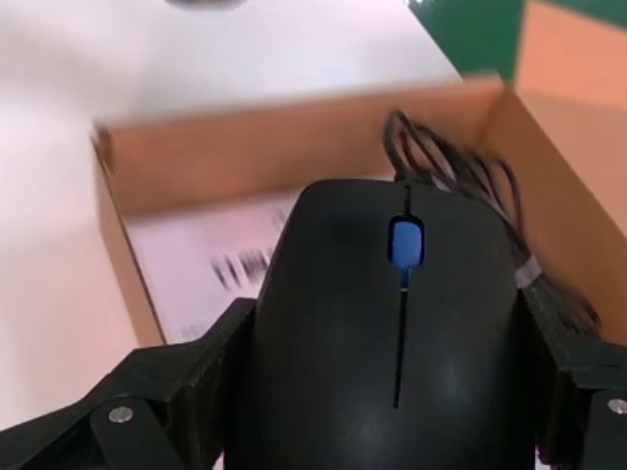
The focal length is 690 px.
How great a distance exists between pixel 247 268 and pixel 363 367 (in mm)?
165

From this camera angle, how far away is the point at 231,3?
42.3cm

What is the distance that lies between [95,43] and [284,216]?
5.63 inches

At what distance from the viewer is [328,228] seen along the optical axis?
0.146 m

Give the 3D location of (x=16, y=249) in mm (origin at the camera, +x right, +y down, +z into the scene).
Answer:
(-114, 6, 274)

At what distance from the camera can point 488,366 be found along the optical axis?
0.130 metres

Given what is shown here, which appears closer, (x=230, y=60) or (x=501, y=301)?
(x=501, y=301)

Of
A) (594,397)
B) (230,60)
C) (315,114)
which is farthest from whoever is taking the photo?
(230,60)

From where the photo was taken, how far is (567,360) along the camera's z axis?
12.5 centimetres

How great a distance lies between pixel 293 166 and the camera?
30.4cm

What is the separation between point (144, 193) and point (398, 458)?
19.5 centimetres

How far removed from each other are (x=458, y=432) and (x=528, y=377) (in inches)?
1.04

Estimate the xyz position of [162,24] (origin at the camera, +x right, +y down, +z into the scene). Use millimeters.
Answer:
(-81, -114, 391)

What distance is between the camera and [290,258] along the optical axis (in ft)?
0.479

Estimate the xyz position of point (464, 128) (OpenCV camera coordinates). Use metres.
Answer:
(0.070, -0.049, 0.321)

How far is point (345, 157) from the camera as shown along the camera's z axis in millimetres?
311

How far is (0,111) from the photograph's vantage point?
12.50 inches

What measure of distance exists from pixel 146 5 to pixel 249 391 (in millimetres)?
317

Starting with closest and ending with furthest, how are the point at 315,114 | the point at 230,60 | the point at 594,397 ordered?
1. the point at 594,397
2. the point at 315,114
3. the point at 230,60

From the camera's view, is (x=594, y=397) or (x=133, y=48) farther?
(x=133, y=48)

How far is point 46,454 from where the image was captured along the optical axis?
0.103 metres

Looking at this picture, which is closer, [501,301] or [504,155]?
[501,301]

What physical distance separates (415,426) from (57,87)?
0.911ft
